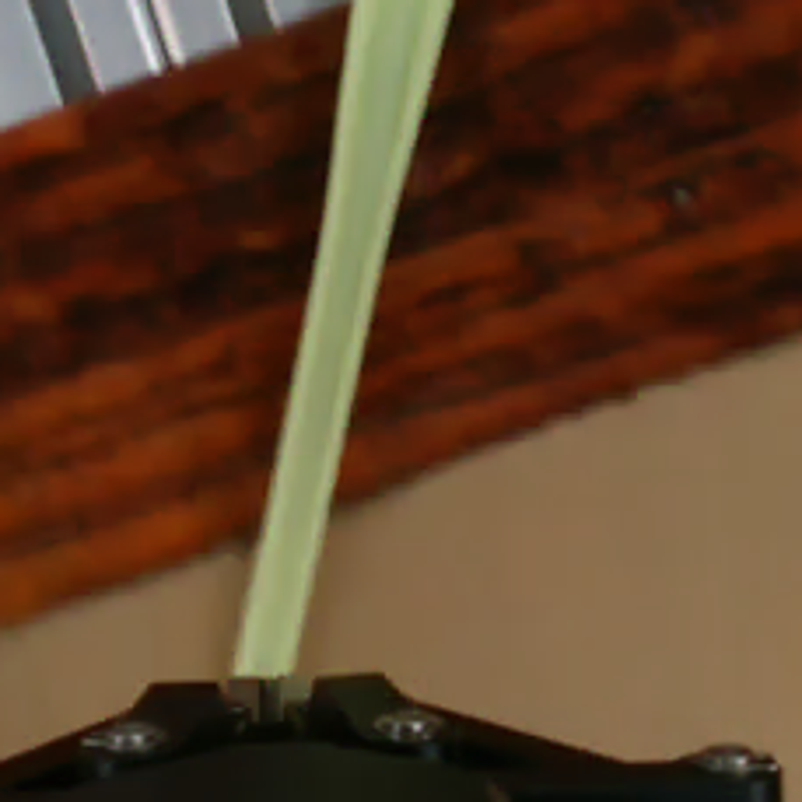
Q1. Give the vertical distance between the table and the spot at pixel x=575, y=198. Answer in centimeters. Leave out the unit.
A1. 0

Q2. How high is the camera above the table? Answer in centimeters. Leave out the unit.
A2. 32

